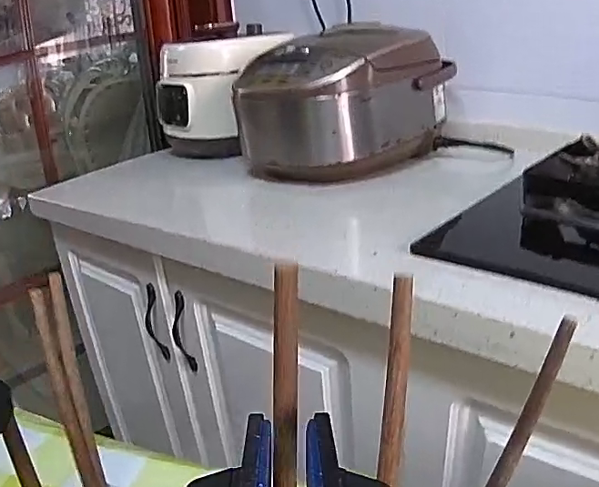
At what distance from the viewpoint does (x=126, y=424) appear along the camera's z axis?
3.653 feet

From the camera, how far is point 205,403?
826 mm

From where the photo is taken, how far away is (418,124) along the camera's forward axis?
83.2 centimetres

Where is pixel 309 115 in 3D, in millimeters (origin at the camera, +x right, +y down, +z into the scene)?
(15, -176, 759)

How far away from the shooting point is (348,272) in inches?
20.24

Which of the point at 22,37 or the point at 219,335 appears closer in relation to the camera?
the point at 219,335

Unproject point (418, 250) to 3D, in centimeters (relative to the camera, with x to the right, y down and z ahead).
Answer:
(11.4, 0.6, 53.2)

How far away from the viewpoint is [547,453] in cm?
44.3

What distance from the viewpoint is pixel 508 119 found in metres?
0.947

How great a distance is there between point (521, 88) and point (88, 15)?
0.951m

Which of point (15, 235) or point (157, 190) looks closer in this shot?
point (157, 190)

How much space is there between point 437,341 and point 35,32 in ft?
3.549

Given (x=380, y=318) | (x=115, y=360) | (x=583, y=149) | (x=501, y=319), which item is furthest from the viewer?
(x=115, y=360)

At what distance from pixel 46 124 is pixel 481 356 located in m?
1.072

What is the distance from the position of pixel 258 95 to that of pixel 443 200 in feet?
0.991

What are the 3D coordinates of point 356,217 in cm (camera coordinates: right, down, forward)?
(6.6, -3.1, 65.2)

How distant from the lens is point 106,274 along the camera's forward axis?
90.7 centimetres

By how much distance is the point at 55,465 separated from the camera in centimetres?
41.8

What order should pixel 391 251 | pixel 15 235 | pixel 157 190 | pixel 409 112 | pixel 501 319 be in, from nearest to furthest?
pixel 501 319, pixel 391 251, pixel 409 112, pixel 157 190, pixel 15 235

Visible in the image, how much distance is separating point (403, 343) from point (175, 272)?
0.631 meters

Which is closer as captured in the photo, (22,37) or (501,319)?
(501,319)

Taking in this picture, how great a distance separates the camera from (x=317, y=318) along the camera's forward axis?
582 mm

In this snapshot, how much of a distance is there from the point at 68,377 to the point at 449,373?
0.373 m
